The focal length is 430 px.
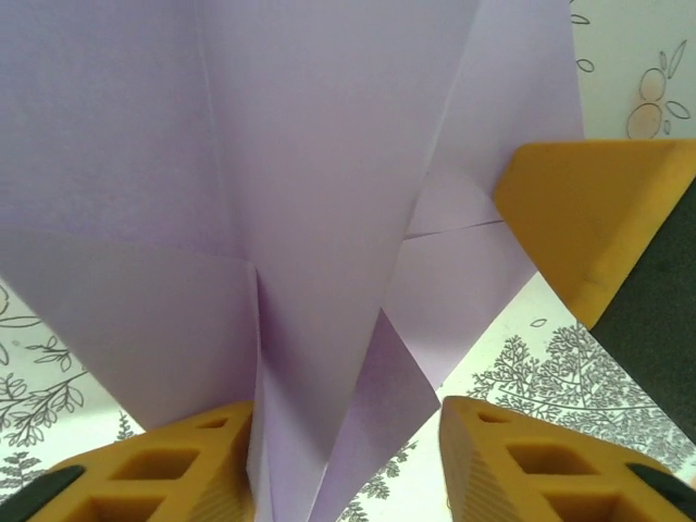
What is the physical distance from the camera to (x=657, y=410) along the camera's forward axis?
6.56 inches

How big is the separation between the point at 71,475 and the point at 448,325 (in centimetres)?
9.0

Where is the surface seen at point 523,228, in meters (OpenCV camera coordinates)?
(0.039, -0.007, 0.092)

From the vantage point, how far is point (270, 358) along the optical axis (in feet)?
0.309

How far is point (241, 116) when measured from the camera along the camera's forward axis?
0.081 metres

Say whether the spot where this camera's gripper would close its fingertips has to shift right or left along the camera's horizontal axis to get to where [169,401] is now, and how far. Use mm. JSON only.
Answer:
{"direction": "left", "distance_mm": 37}

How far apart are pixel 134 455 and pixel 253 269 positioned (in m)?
0.040

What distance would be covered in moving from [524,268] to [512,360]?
34 millimetres

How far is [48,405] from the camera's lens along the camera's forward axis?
0.315 feet

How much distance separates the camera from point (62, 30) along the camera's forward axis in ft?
0.252

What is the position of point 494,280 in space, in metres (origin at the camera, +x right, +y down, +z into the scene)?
(0.041, 0.005, 0.116)

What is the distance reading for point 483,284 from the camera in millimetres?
116

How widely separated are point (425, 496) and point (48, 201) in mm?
138

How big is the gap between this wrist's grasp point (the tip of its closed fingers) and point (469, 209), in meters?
0.057

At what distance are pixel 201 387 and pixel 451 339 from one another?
0.226 ft

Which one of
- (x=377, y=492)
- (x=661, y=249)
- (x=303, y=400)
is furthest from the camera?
(x=377, y=492)

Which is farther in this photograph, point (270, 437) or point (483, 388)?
point (483, 388)

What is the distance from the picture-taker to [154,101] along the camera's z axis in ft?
0.277

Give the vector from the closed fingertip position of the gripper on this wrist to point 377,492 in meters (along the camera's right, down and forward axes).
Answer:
(0.009, 0.038, 0.041)

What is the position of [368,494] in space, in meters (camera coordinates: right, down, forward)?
(0.008, 0.073, 0.134)

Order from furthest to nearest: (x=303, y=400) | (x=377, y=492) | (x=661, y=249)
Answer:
(x=377, y=492), (x=303, y=400), (x=661, y=249)

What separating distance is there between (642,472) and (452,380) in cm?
7.0

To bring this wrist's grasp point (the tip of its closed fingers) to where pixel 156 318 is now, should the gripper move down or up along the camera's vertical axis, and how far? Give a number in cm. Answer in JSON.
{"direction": "up", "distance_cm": 2.4}

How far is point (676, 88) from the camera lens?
0.122 m

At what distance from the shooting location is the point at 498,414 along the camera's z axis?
80 mm

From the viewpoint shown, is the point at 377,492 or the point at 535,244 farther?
the point at 377,492
